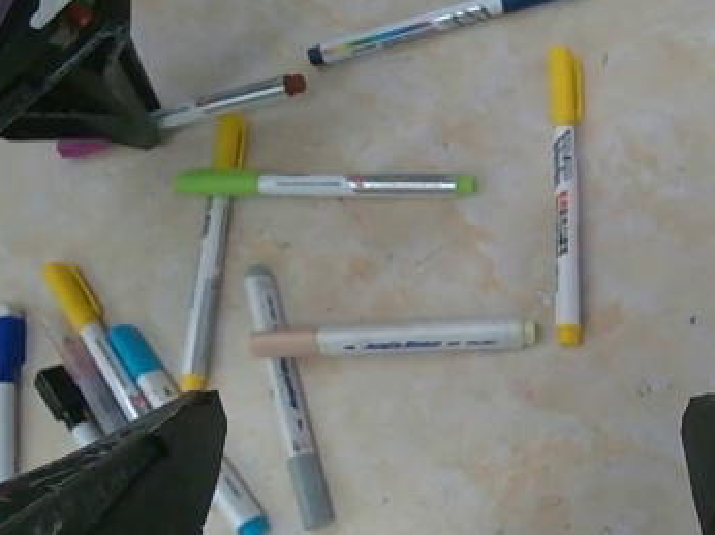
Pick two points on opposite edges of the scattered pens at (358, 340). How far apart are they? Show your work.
Physical size ≈ 12.3 cm
Endpoints: (250, 345), (535, 333)
Size in pixels = √((535 - 250)² + (345 - 333)²) = 285 px
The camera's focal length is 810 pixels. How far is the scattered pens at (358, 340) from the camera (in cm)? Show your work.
Distance = focal length × physical size / size in pixels = 810 × 12.3 / 285 = 35.0 cm
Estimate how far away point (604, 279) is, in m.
0.352
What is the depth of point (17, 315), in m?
0.402
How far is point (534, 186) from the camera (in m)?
0.371
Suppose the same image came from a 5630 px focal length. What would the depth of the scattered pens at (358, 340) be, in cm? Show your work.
Distance = focal length × physical size / size in pixels = 5630 × 12.3 / 285 = 243.0 cm
